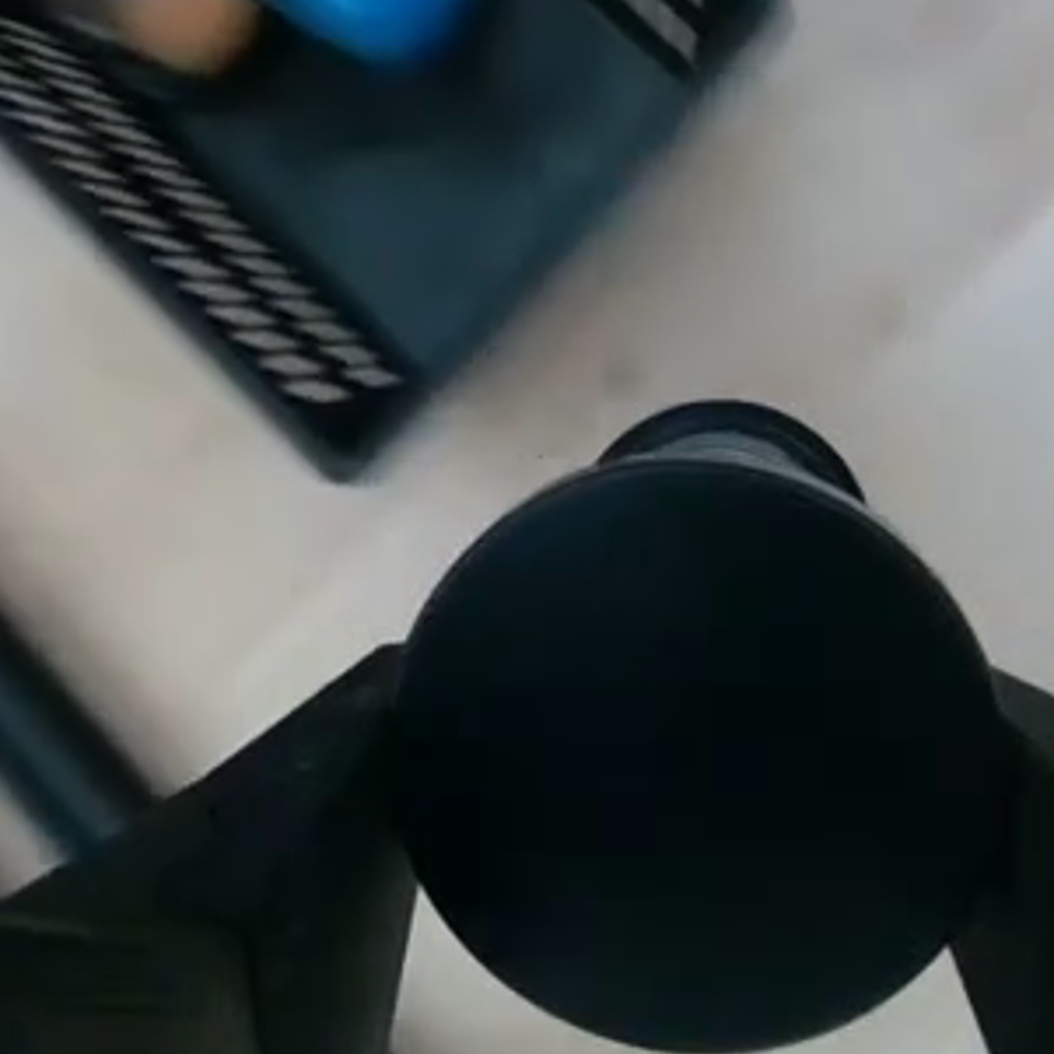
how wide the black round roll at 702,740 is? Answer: roughly 1.7 inches
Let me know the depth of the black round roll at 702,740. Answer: roughly 3.3 inches
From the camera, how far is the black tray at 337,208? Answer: roughly 9.6 inches
